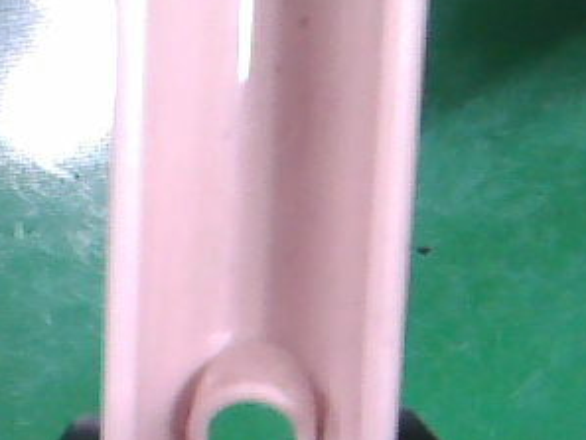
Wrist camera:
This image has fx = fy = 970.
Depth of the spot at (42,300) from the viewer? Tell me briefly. It's roughly 22.1 cm from the lens.
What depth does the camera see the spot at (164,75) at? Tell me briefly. That's 10.9 cm.
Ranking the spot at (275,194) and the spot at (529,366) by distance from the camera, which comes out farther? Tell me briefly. The spot at (529,366), I'd say.
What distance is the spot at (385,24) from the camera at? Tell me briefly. 10.9 cm or so.
